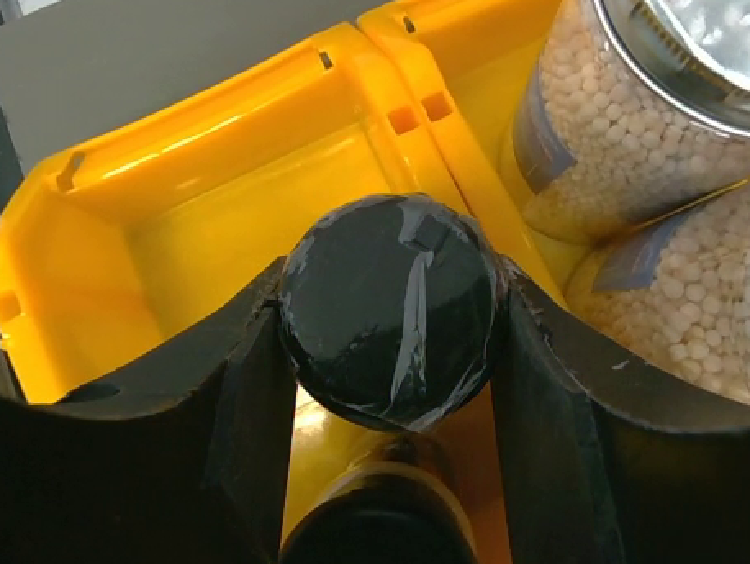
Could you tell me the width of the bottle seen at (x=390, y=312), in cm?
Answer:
Around 3.9 centimetres
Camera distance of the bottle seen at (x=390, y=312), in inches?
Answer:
Around 4.3 inches
